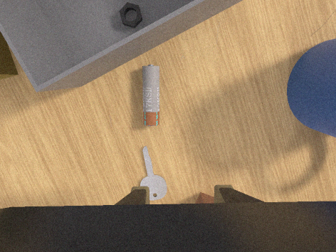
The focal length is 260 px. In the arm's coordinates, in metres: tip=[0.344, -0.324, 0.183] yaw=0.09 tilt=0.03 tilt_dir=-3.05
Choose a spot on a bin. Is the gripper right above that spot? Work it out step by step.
Bin: at (89, 4)
Where the gripper would land: (176, 145)
Offset right in the picture ≈ -0.069 m
Offset up in the picture ≈ 0.123 m
Picture right, in the arm's axes = (cos(yaw), sin(yaw)) = (cos(0.09), sin(0.09)) = (0.996, 0.090)
Picture up, in the arm's axes = (-sin(yaw), cos(yaw)) = (-0.090, 0.996)
Move = offset right × picture right + offset up × picture up = -0.069 × (0.996, 0.090) + 0.123 × (-0.090, 0.996) = (-0.080, 0.116) m
Target = tip + move = (0.344, -0.324) + (-0.080, 0.116) = (0.264, -0.208) m
Length of the move = √((-0.080)² + 0.116²) = 0.141 m
Lined up (within 0.02 m)? 0.141 ≥ 0.02, so no
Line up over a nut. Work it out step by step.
Nut: at (124, 11)
Where the gripper would land: (176, 145)
Offset right in the picture ≈ -0.040 m
Offset up in the picture ≈ 0.114 m
Picture right, in the arm's axes = (cos(yaw), sin(yaw)) = (cos(0.09), sin(0.09)) = (0.996, 0.090)
Picture up, in the arm's axes = (-sin(yaw), cos(yaw)) = (-0.090, 0.996)
Move = offset right × picture right + offset up × picture up = -0.040 × (0.996, 0.090) + 0.114 × (-0.090, 0.996) = (-0.050, 0.110) m
Target = tip + move = (0.344, -0.324) + (-0.050, 0.110) = (0.294, -0.214) m
Length of the move = √((-0.050)² + 0.110²) = 0.121 m
Already lined up (within 0.02 m)? 0.121 ≥ 0.02, so no
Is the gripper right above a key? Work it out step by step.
Key: at (153, 179)
Where the gripper would land: (176, 145)
Offset right in the picture ≈ -0.021 m
Offset up in the picture ≈ -0.031 m
Picture right, in the arm's axes = (cos(yaw), sin(yaw)) = (cos(0.09), sin(0.09)) = (0.996, 0.090)
Picture up, in the arm's axes = (-sin(yaw), cos(yaw)) = (-0.090, 0.996)
Move = offset right × picture right + offset up × picture up = -0.021 × (0.996, 0.090) + (-0.031) × (-0.090, 0.996) = (-0.018, -0.033) m
Target = tip + move = (0.344, -0.324) + (-0.018, -0.033) = (0.326, -0.357) m
Length of the move = √((-0.018)² + (-0.033)²) = 0.038 m
Lined up (within 0.02 m)? 0.038 ≥ 0.02, so no
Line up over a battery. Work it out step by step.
Battery: at (151, 95)
Where the gripper would land: (176, 145)
Offset right in the picture ≈ -0.020 m
Offset up in the picture ≈ 0.048 m
Picture right, in the arm's axes = (cos(yaw), sin(yaw)) = (cos(0.09), sin(0.09)) = (0.996, 0.090)
Picture up, in the arm's axes = (-sin(yaw), cos(yaw)) = (-0.090, 0.996)
Move = offset right × picture right + offset up × picture up = -0.020 × (0.996, 0.090) + 0.048 × (-0.090, 0.996) = (-0.024, 0.046) m
Target = tip + move = (0.344, -0.324) + (-0.024, 0.046) = (0.320, -0.278) m
Length of the move = √((-0.024)² + 0.046²) = 0.052 m
Already lined up (within 0.02 m)? 0.052 ≥ 0.02, so no
